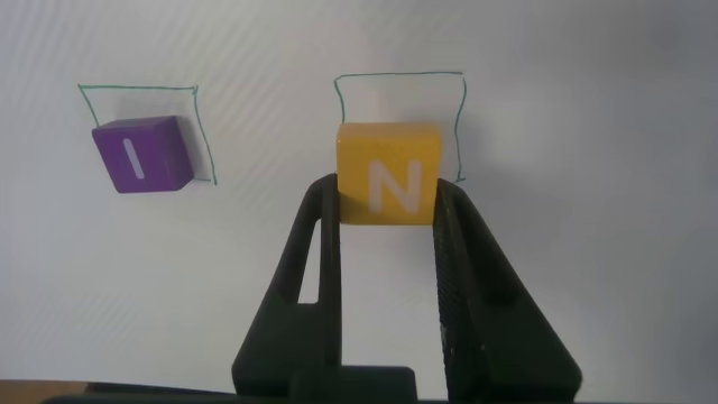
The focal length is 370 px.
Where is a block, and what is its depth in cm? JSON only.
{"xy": [387, 152], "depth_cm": 11.0}
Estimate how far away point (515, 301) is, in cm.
8.0
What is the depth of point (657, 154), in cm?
14.5
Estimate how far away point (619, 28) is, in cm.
12.6
